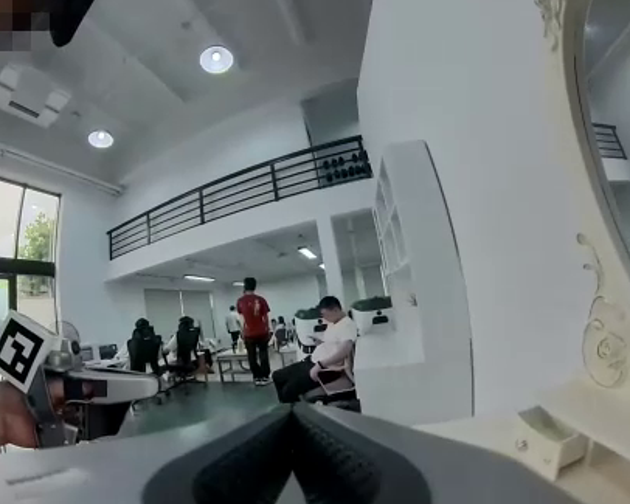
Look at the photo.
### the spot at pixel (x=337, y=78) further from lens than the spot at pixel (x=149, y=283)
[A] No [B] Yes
A

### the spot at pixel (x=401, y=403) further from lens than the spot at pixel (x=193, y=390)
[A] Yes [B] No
B

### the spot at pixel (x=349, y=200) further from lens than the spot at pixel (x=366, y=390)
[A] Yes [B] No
A

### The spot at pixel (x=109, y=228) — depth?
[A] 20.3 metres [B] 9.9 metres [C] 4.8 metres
C

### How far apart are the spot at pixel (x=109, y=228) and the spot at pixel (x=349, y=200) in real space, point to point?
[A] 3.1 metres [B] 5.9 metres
B

